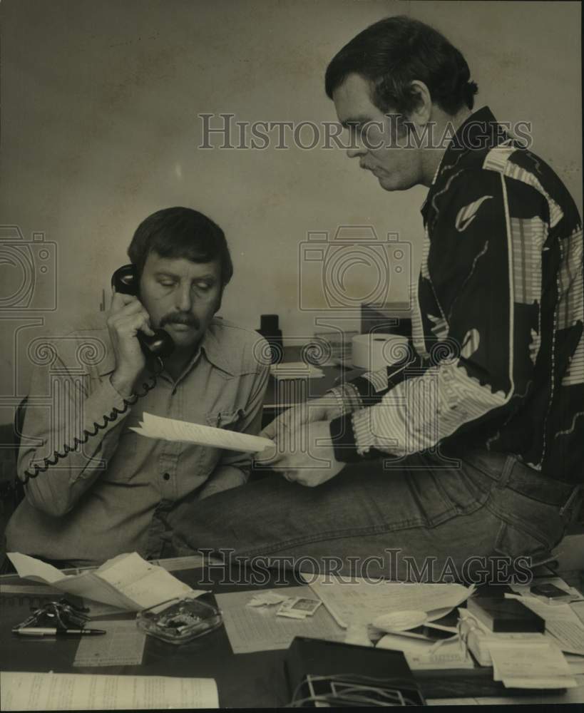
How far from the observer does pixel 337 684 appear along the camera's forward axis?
1.77 meters

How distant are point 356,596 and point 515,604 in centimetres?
36

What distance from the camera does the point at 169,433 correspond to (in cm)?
192

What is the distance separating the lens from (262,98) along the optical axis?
1.87m

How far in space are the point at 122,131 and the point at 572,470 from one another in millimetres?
1295

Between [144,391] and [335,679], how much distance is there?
0.76 meters

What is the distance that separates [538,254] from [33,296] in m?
1.13

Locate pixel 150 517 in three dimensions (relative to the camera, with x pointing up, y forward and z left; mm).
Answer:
(-377, 1939, 331)

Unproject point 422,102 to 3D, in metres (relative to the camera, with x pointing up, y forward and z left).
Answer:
(0.58, 1.88, -0.30)

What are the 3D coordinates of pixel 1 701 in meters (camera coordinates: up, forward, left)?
(-0.75, 1.81, 0.63)

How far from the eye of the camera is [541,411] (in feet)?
6.18

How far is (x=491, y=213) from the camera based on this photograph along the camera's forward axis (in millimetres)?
1796

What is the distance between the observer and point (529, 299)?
180 centimetres

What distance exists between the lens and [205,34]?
1865mm

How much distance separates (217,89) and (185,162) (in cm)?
18

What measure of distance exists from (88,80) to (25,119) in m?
0.17

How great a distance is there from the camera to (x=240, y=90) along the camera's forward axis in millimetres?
1866

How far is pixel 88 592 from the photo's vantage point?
1893mm
